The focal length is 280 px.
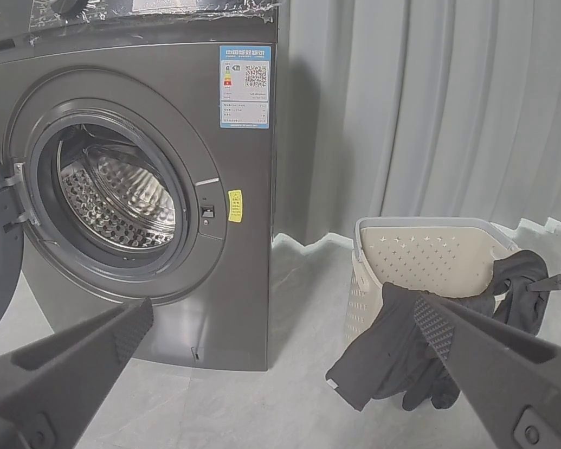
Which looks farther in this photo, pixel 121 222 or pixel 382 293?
pixel 121 222

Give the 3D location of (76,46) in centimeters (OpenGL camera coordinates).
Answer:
(-29.8, 23.8, -29.0)

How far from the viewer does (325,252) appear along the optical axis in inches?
44.65

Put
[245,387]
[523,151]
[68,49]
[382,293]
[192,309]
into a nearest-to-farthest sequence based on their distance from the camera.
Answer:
[68,49] → [382,293] → [192,309] → [245,387] → [523,151]

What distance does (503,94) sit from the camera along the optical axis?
0.850m

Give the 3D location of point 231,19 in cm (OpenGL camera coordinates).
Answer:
(-6.2, 25.0, -28.3)

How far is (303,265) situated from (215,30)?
0.884m

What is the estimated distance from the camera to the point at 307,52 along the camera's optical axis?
2.552ft

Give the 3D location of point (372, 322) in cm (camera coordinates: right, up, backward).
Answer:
(17.0, -18.8, -51.7)

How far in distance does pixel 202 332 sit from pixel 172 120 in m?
0.446

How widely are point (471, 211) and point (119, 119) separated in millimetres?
1349

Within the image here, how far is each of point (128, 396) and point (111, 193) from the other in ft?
1.665

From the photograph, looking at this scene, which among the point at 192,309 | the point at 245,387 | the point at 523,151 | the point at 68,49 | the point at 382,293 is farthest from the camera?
the point at 523,151

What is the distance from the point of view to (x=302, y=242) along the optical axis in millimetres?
1154

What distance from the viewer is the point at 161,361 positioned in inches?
26.42

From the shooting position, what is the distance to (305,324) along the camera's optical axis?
0.836m

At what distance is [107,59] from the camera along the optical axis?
12.00 inches

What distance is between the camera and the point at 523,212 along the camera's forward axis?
113.3 cm

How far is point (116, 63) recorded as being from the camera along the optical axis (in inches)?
12.14

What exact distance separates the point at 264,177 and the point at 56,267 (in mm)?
507

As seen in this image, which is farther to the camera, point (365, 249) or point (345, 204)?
point (345, 204)

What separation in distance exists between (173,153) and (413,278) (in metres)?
0.696

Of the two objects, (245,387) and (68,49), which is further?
(245,387)
